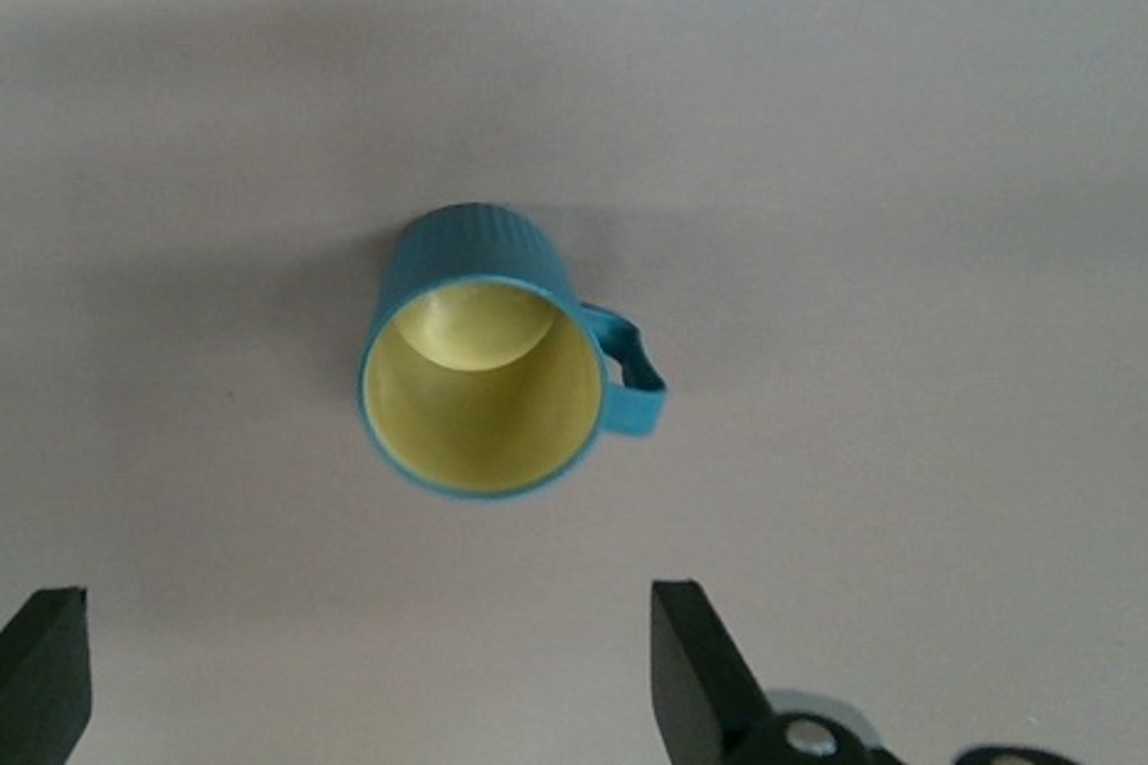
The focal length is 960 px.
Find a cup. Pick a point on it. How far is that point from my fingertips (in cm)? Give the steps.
Where the fingertips would meet: pixel (370, 600), depth ≈ 16.4 cm
Cup: pixel (485, 386), depth ≈ 39.6 cm
Ahead = object depth − fingertip depth = 39.6 − 16.4 = 23.2 cm
Right of the fingertips ≈ 3.2 cm
Down from the fingertips ≈ -0.5 cm
Straight-line distance = √(ahead² + right² + down²) = √(23.2² + 3.2² + (-0.5)²) = 23.4 cm
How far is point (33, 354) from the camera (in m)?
0.409
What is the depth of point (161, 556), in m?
0.440
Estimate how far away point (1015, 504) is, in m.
0.426
